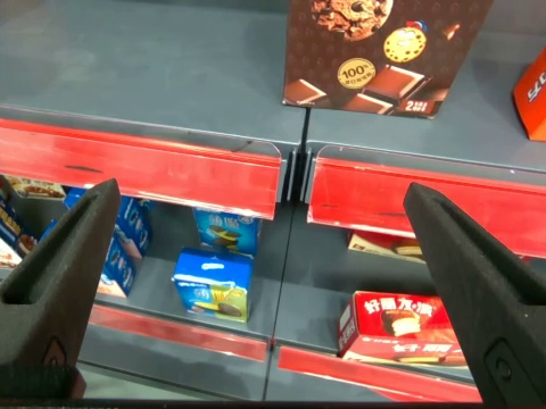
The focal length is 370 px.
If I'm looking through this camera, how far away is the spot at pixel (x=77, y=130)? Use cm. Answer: It's 22.0 cm away.
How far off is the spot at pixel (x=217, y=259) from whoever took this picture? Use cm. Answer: About 48.3 cm.
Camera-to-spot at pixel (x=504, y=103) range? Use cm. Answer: 23.6 cm from the camera.
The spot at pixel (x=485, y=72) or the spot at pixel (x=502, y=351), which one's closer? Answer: The spot at pixel (x=502, y=351) is nearer the lens.
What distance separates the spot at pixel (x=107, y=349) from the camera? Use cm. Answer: I'd say 70.4 cm.
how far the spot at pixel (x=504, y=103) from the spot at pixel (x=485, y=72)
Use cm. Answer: They're about 3.1 cm apart.
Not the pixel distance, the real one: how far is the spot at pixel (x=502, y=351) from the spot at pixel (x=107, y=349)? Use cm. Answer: They're about 76.8 cm apart.
